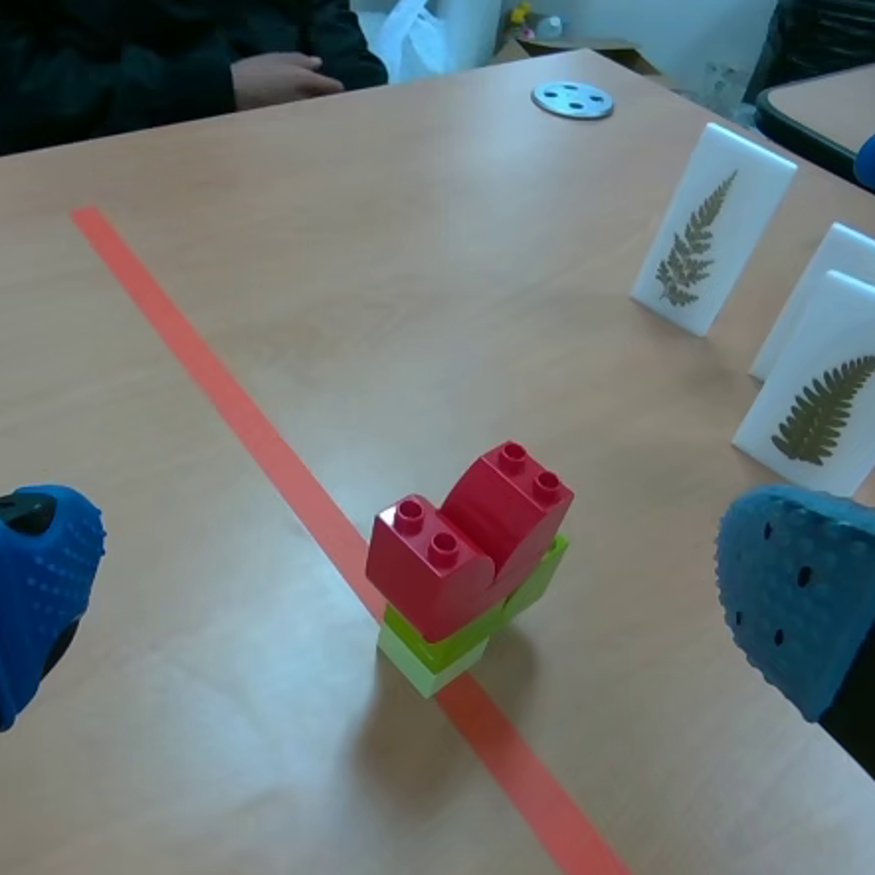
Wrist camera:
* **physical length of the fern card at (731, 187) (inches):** 4.3
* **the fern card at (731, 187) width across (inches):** 2.1
